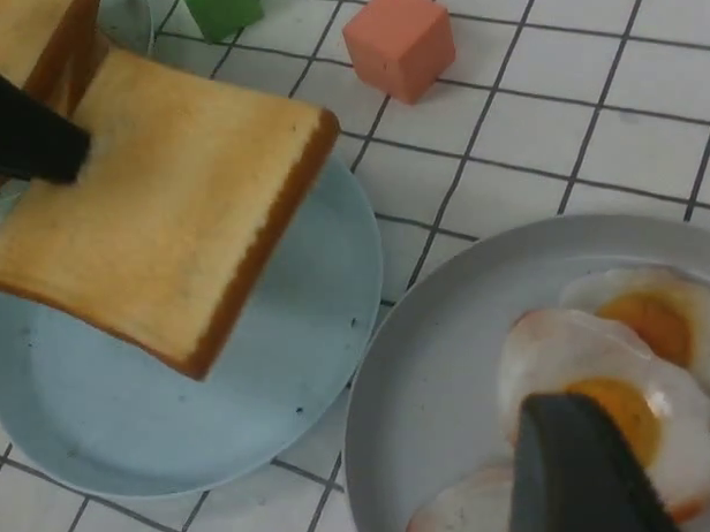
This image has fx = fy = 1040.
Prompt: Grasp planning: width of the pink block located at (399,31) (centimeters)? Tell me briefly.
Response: Close to 4.8 cm.

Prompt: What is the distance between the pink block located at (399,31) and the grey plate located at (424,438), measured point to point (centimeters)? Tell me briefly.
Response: Roughly 18.4 cm in a straight line.

